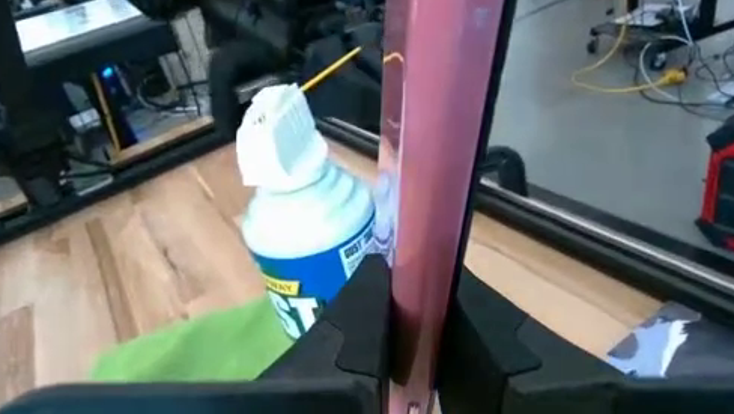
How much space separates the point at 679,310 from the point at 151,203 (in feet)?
2.000

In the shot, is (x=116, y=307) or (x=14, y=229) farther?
(x=14, y=229)

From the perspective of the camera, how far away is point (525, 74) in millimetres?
3086

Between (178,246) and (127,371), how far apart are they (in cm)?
18.2

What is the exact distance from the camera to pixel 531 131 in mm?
2445

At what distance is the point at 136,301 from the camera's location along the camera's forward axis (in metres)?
0.484

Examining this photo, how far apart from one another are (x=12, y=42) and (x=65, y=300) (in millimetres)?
298

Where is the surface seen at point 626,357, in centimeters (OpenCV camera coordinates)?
(16.1, 9.3, 30.6)

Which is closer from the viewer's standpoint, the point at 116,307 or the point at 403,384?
the point at 403,384

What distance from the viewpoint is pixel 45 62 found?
35.22 inches

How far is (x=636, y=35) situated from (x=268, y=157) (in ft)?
11.152

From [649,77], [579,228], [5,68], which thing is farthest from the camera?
[649,77]

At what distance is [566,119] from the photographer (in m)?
2.471

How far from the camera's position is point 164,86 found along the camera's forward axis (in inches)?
158.28

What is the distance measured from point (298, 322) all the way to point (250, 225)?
0.054 metres

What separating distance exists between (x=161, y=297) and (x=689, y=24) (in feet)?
10.755

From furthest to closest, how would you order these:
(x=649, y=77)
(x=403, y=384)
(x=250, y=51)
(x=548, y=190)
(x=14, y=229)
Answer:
(x=649, y=77), (x=548, y=190), (x=14, y=229), (x=250, y=51), (x=403, y=384)

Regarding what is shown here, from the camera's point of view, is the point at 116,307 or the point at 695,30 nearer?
the point at 116,307

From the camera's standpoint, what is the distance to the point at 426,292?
0.074 m

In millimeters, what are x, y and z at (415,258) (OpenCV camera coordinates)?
(7, 7, 70)

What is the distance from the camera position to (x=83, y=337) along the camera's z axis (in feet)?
1.487

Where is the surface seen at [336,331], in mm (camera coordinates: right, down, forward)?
(-4, 17, 69)

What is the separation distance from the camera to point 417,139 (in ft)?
0.197
